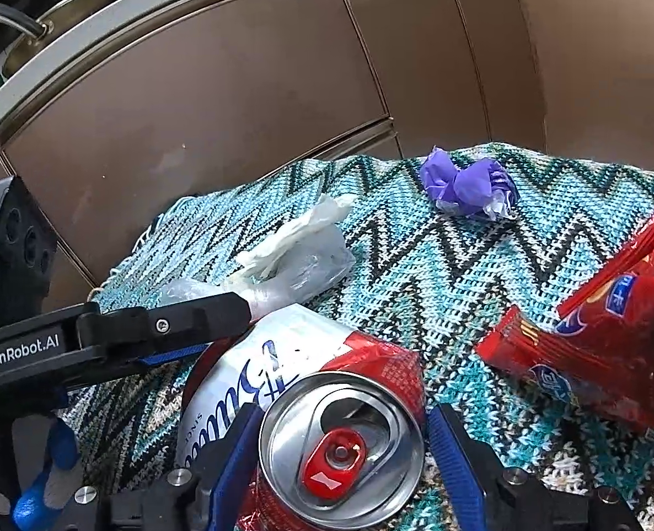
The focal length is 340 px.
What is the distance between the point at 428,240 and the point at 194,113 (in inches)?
15.90

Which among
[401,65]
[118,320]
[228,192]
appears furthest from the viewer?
[401,65]

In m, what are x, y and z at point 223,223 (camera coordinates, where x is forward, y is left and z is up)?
(0.326, 0.102, 0.044)

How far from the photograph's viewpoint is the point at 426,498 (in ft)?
0.290

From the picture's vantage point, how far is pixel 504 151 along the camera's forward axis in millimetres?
230

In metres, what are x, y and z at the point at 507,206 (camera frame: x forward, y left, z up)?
(0.157, -0.092, 0.034)

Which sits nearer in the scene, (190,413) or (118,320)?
(118,320)

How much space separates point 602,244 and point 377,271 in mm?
129

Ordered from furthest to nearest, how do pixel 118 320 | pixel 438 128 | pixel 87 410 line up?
pixel 438 128 > pixel 87 410 > pixel 118 320

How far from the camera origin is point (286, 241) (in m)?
0.168

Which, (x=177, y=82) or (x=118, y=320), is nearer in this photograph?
(x=118, y=320)

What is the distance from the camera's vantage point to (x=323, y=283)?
18.3 centimetres

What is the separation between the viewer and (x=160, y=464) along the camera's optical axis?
13.7cm

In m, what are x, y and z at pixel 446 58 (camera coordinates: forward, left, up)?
(0.596, -0.241, 0.457)

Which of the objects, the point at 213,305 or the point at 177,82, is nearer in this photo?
the point at 213,305

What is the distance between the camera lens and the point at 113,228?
427mm

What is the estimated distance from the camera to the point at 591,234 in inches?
5.73

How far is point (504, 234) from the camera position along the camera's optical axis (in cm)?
17.2

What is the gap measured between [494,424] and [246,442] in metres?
0.085

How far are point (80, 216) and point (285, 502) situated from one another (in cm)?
48.5

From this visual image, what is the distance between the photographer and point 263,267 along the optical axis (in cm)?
16.8

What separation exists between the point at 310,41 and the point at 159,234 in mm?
375

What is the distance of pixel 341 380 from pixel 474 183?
0.408 ft
